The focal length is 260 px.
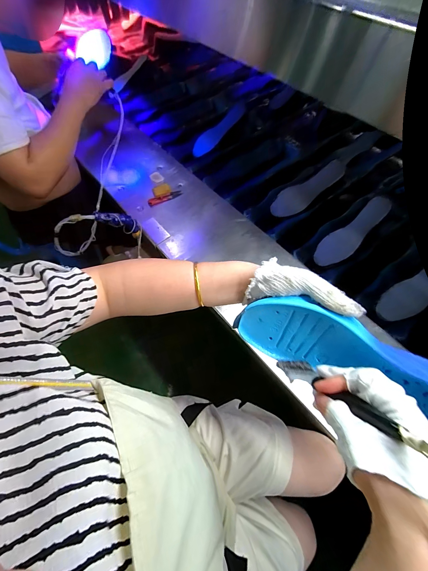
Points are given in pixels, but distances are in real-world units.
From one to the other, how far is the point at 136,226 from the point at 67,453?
0.586 m

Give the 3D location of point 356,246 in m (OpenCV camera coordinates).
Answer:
(0.361, -0.098, 0.663)

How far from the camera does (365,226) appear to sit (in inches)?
26.25

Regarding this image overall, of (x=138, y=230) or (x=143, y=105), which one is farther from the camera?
(x=143, y=105)

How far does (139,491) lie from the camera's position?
7.45 inches

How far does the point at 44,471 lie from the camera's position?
0.513 feet

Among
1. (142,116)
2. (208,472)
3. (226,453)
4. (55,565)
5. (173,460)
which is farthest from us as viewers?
(142,116)

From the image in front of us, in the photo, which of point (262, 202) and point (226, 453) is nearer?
point (226, 453)

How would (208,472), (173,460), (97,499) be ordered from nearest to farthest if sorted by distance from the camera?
1. (97,499)
2. (173,460)
3. (208,472)

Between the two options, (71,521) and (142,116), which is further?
(142,116)

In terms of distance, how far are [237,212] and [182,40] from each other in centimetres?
128.3

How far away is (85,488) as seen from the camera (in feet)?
0.509

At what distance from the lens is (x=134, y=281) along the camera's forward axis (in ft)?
1.073

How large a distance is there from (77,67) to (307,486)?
1.099 meters

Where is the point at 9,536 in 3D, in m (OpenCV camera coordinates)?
(-0.107, 0.131, 0.137)

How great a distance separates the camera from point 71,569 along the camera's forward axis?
0.133 metres

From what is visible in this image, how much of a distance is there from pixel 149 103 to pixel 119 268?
46.73 inches

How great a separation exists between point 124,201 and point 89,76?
1.120 feet

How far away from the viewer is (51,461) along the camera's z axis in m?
0.160

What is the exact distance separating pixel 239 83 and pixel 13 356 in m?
1.440

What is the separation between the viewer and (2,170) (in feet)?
2.008

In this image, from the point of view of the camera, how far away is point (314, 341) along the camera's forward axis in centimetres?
31.2

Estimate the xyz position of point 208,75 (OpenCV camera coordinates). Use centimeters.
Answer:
(-2.8, -101.1, 125.9)
